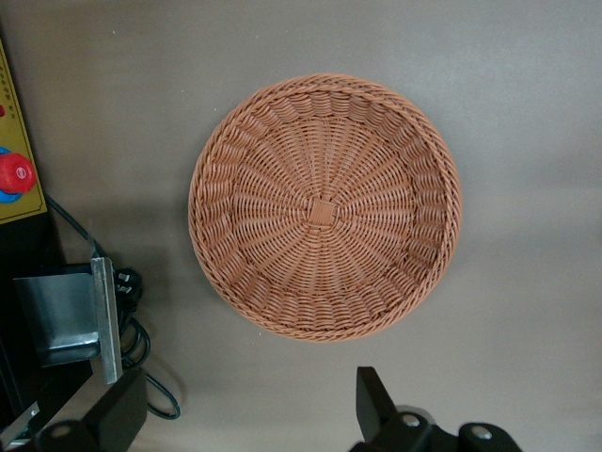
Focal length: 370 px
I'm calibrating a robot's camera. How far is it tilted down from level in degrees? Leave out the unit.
76
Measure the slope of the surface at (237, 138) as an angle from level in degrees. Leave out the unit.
60
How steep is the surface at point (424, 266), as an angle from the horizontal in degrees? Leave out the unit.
65
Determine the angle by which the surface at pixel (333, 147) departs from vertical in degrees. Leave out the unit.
89
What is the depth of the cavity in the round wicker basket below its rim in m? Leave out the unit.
0.045
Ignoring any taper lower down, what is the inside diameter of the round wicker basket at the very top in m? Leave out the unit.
0.273
